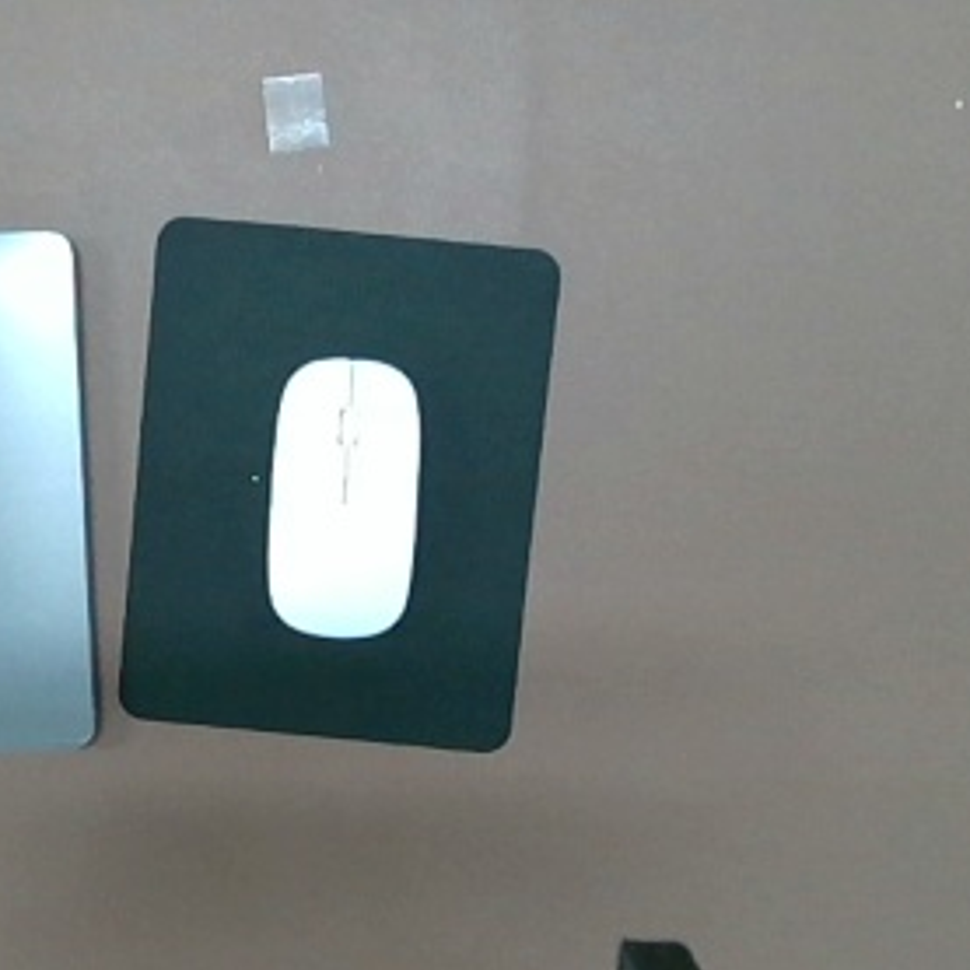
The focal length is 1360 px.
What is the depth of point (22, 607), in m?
0.553
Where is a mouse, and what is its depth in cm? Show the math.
Pixel: (344, 446)
Endpoints: (336, 639), (350, 359)
Apparent size = √((350 − 336)² + (639 − 359)²) = 280 px
Physical size ≈ 11.5 cm
Depth = focal length × physical size / apparent size = 1360 × 11.5 / 280 = 55.9 cm
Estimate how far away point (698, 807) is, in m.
0.563
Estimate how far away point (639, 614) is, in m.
0.557
